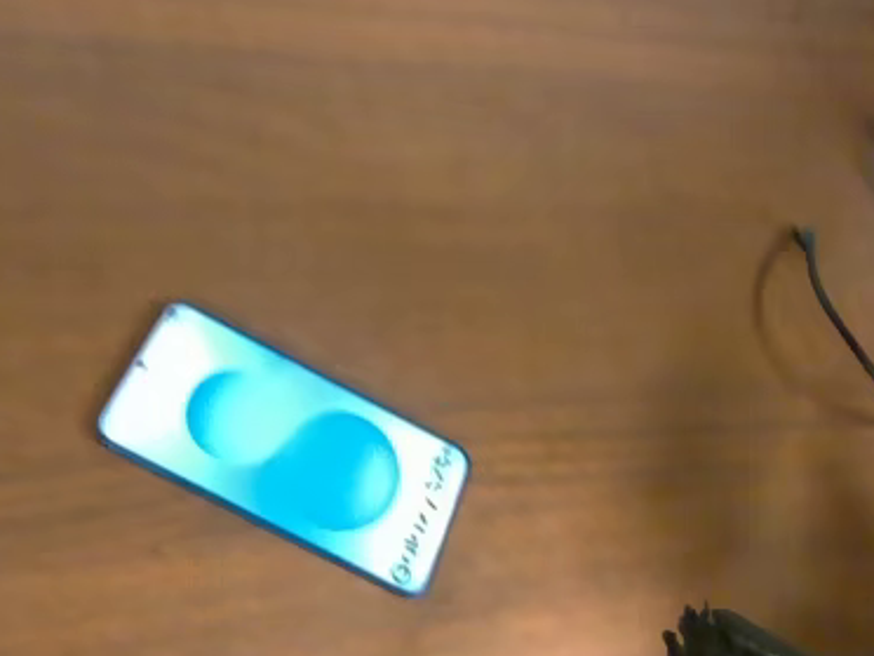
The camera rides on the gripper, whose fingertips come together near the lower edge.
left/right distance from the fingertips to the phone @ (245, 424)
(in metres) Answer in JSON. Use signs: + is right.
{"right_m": -0.040}
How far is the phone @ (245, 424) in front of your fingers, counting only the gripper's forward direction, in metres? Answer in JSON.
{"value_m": 0.221}
